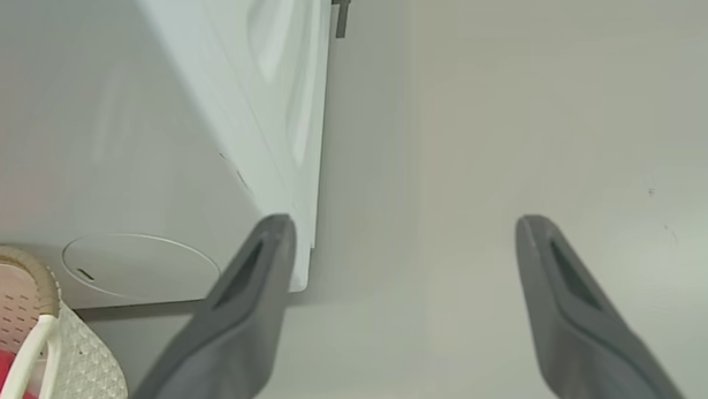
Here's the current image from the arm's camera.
**Next, the distance between point 145,284 and the white washing machine at 108,55.**
22.1 cm

**How far away from the viewer does the white washing machine at 108,55 sit?**
About 27.5 cm.

**farther from camera: point 391,179 or point 202,351?**
Point 391,179 lies farther out.

**What distance separates point 251,330 from the camera?**
Around 8.4 cm.

**what is distance of point 145,284 to the camera**
Around 44.4 cm.

**Is point 269,97 less than 70 cm from the camera? (Y/N)**
Y.

